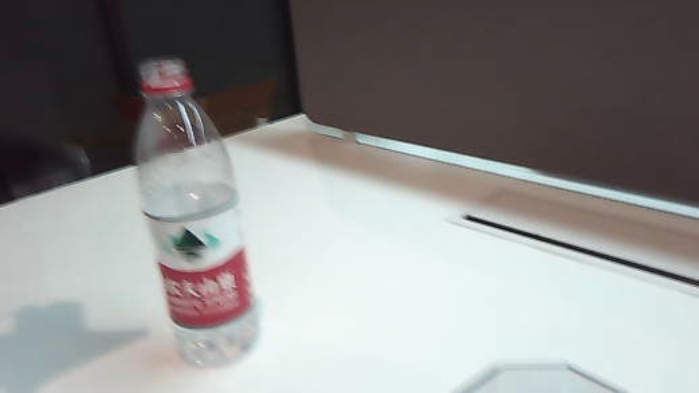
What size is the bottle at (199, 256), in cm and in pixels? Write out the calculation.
Actual size ≈ 22.5 cm
Endpoints: (164, 59), (219, 363)
Size in the image = √((219 - 164)² + (363 - 59)²) = 309 px
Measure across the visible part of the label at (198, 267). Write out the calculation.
Actual size ≈ 5.8 cm
Endpoints: (162, 275), (244, 259)
Size in the image = √((244 - 162)² + (275 - 259)²) = 84 px
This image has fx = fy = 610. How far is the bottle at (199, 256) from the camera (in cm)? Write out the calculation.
Depth = focal length × actual size / size in the image = 610 × 22.5 / 309 = 44.4 cm
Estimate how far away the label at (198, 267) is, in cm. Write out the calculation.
Depth = focal length × actual size / size in the image = 610 × 5.8 / 84 = 42.1 cm
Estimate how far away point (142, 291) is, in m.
0.580
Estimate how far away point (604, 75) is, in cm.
64.3
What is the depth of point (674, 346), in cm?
46.3
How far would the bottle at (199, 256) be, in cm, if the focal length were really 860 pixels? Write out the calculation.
Depth = focal length × actual size / size in the image = 860 × 22.5 / 309 = 62.6 cm
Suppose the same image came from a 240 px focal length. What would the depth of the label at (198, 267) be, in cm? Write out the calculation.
Depth = focal length × actual size / size in the image = 240 × 5.8 / 84 = 16.6 cm
